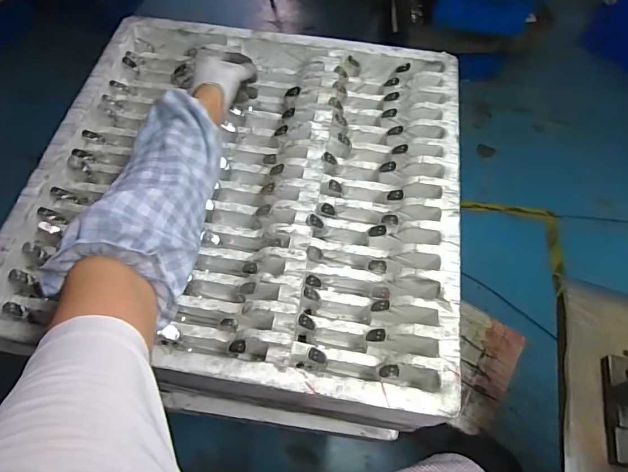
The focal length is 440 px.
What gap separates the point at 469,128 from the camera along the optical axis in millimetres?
2031

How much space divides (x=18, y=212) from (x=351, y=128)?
1.489ft

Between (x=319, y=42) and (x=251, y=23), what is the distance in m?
1.922

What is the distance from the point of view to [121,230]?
352 mm

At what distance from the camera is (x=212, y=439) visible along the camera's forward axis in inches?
46.93

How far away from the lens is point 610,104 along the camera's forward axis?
1850mm

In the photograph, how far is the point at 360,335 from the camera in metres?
0.492

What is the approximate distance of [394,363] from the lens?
1.502 feet

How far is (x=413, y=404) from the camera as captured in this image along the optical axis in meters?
0.428

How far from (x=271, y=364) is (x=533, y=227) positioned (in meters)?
1.512

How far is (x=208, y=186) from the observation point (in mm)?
477

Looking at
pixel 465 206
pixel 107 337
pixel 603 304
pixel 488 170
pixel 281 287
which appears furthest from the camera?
pixel 488 170

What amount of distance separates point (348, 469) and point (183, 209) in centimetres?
108.4

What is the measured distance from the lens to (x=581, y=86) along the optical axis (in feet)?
6.056

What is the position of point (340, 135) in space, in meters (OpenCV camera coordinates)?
(0.037, -0.139, 0.613)

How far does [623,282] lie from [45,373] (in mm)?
1884

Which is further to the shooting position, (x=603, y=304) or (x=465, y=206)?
(x=465, y=206)

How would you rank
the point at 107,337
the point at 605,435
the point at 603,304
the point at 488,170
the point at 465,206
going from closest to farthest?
the point at 107,337, the point at 605,435, the point at 603,304, the point at 465,206, the point at 488,170

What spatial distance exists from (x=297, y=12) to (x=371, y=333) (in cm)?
241.0

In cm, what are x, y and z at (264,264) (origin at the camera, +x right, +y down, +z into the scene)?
(-6.0, 3.4, 51.9)

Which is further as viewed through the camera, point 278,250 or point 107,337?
point 278,250

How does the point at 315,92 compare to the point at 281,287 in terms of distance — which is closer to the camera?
the point at 281,287

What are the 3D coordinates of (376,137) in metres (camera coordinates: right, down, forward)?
(0.092, -0.145, 0.654)
